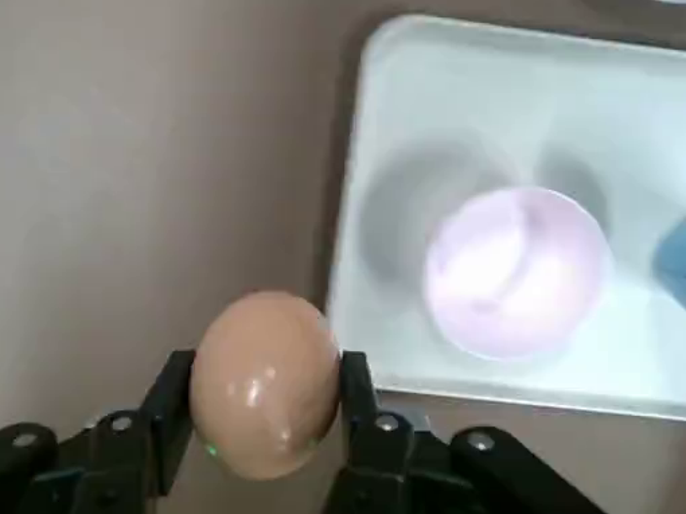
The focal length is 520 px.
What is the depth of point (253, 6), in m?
0.342
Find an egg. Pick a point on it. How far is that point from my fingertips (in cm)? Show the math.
Where the fingertips would meet: pixel (270, 377), depth ≈ 15.6 cm
Egg: pixel (265, 381), depth ≈ 12.8 cm
Ahead = object depth − fingertip depth = 12.8 − 15.6 = -2.8 cm
Right of the fingertips ≈ 0.0 cm
Down from the fingertips ≈ -0.8 cm
Distance = √(ahead² + right² + down²) = √((-2.8)² + 0.0² + (-0.8)²) = 2.9 cm
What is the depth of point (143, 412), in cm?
11.5
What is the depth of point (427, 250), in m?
0.379
